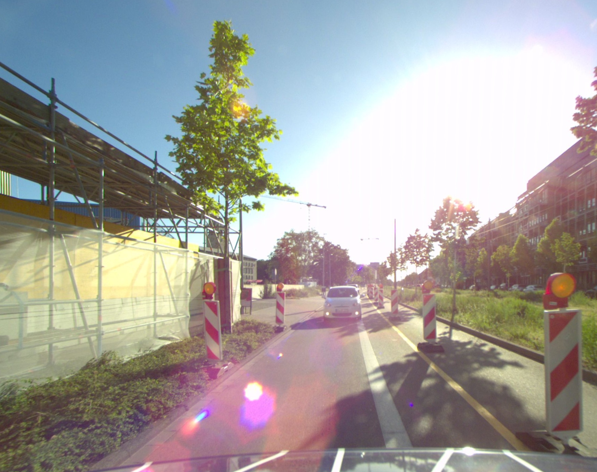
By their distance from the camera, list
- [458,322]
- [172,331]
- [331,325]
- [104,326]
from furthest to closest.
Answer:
[331,325] > [458,322] > [172,331] > [104,326]

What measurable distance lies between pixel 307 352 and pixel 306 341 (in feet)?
5.04

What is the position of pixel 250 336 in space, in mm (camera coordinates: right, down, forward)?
(-1278, 2800, 8889)

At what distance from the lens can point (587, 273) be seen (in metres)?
45.9

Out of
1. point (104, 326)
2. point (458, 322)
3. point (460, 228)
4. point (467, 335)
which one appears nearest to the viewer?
point (104, 326)

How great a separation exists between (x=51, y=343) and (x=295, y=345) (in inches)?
207

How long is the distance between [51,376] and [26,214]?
406 cm

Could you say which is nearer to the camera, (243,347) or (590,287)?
(243,347)

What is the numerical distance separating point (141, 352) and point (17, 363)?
7.91ft

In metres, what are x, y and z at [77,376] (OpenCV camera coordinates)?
(-3.13, 2.03, 4.84)

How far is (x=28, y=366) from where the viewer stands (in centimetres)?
408

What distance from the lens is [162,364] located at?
567cm

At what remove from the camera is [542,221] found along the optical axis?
182 feet

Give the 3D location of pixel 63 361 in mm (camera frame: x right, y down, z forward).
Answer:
(-3002, 1660, 4432)

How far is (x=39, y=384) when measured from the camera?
4.32m

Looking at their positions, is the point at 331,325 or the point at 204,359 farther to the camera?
the point at 331,325

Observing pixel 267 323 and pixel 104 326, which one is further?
pixel 267 323

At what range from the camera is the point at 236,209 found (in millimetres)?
8713

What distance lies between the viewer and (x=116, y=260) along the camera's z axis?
559 centimetres

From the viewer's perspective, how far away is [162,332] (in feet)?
21.7

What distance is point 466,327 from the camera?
9476 millimetres

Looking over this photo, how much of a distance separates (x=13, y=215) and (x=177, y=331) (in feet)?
11.8

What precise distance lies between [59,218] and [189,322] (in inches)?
137
